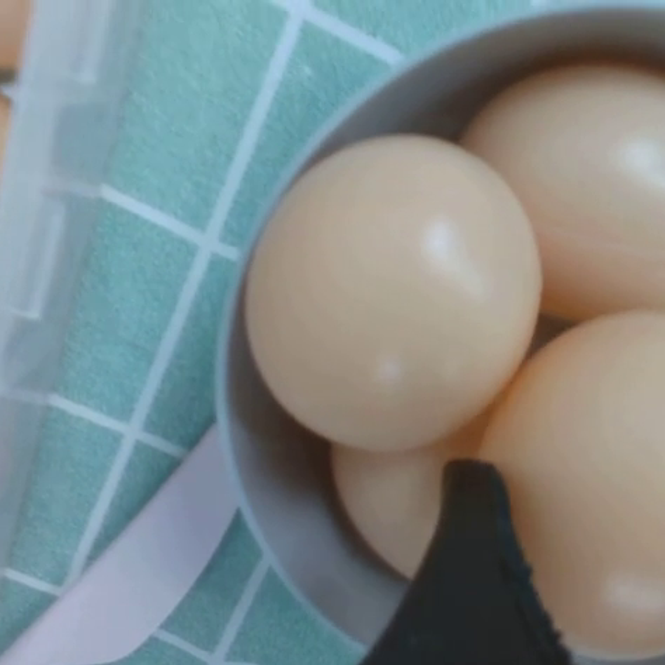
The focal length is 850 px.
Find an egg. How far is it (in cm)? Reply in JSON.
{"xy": [397, 288], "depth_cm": 11.1}
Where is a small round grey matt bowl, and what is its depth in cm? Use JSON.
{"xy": [270, 486], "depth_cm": 15.1}
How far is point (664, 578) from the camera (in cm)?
10.8
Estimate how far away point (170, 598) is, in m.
0.208
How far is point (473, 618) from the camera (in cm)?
7.3
